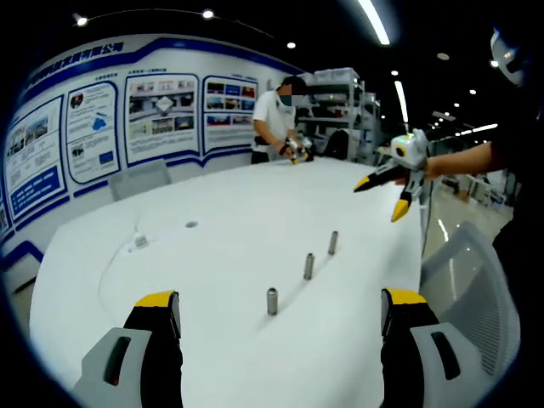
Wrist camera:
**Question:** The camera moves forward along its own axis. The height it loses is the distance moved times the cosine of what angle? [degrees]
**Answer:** 67

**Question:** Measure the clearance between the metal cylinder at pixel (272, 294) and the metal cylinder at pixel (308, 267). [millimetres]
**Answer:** 90

